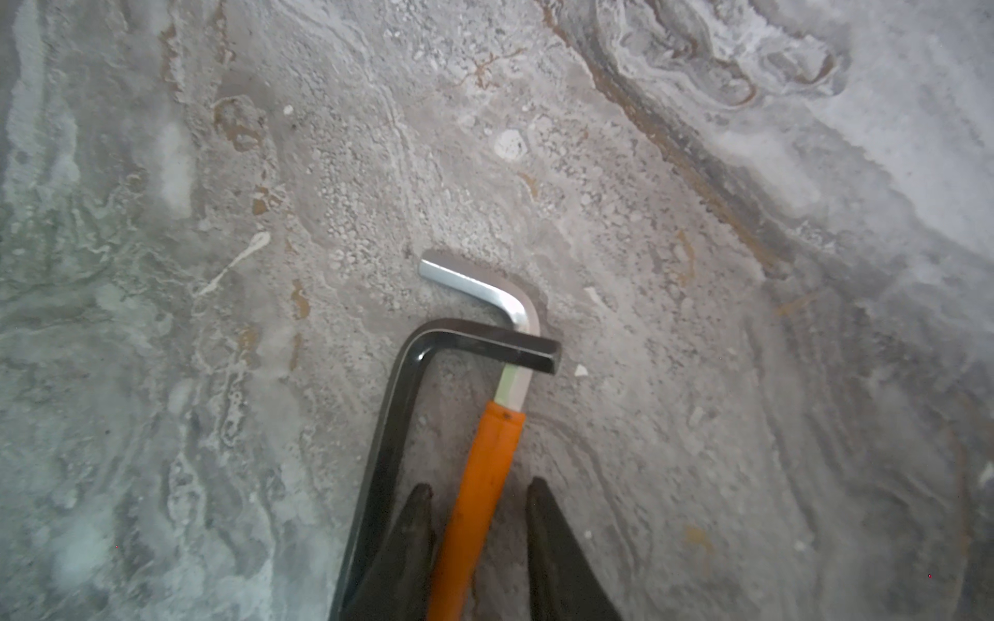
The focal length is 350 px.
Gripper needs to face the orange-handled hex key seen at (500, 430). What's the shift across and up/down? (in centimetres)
right: 0.8 and up: 1.9
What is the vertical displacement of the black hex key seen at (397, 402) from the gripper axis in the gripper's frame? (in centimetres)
up: 1.8
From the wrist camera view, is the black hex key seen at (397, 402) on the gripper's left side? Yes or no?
yes
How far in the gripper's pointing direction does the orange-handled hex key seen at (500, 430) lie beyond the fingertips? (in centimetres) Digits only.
0.5
